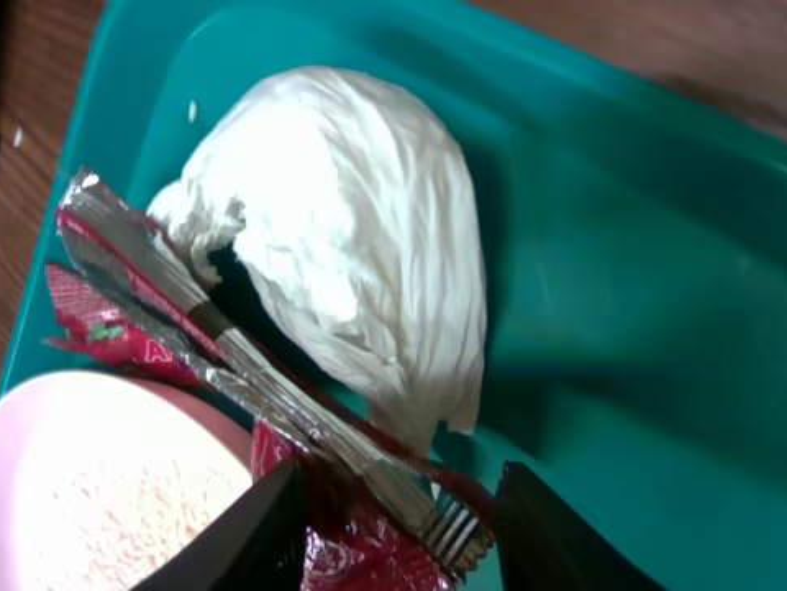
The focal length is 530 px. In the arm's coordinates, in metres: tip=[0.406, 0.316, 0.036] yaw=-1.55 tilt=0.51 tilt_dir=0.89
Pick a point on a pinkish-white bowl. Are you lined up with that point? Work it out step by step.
Pinkish-white bowl: at (69, 411)
Spot straight below the gripper: (397, 489)
Gap right in the image ~ -0.130 m
Gap up in the image ~ -0.013 m (measured in the arm's xy plane; from this camera angle, the point appears above the landing spot)
Image right, in the arm's axes = (cos(yaw), sin(yaw)) = (cos(-1.55), sin(-1.55)) = (0.021, -1.000)
Image up, in the arm's axes = (-sin(yaw), cos(yaw)) = (1.000, 0.021)
Move = gap right * image right + gap up * image up = -0.130 * (0.021, -1.000) + (-0.013) * (1.000, 0.021) = (-0.016, 0.130) m
Goal = tip + move = (0.406, 0.316) + (-0.016, 0.130) = (0.390, 0.446) m
Length of the move = sqrt((-0.016)**2 + 0.130**2) = 0.131 m
Lined up (within 0.02 m)? 0.131 >= 0.02, so no
